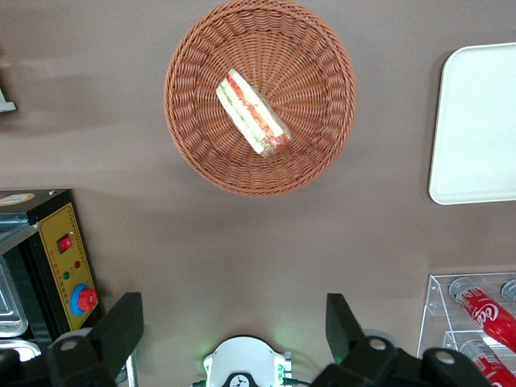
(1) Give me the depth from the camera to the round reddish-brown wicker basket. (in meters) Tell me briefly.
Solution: 0.53 metres.
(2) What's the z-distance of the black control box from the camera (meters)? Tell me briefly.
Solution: Roughly 0.54 metres.
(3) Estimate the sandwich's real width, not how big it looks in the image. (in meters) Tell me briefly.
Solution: roughly 0.05 metres
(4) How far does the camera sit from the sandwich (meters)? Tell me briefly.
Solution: 0.44 metres or so.
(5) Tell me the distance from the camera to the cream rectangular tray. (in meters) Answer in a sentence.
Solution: I'd estimate 0.53 metres.
